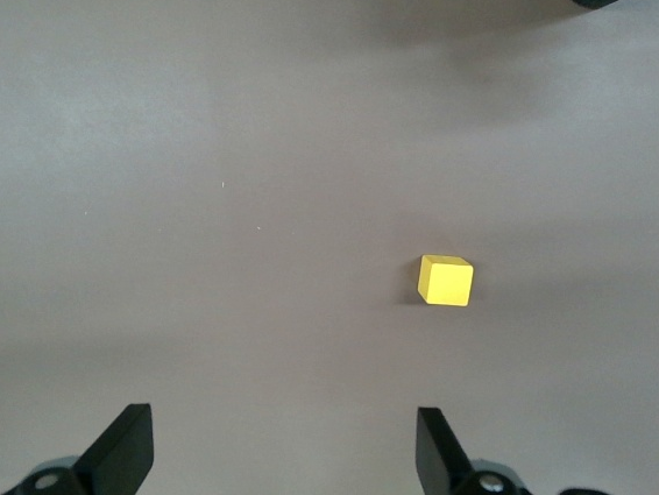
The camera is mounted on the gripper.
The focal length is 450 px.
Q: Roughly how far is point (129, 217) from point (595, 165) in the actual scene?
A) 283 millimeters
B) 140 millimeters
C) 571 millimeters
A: C
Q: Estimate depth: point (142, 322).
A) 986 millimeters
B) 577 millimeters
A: B
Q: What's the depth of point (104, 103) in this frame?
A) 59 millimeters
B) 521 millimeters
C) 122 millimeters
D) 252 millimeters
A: B
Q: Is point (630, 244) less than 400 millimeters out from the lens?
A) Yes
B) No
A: B
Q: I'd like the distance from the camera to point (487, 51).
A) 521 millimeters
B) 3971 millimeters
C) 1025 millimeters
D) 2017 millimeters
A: A
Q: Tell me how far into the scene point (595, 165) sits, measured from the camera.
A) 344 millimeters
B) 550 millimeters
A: B
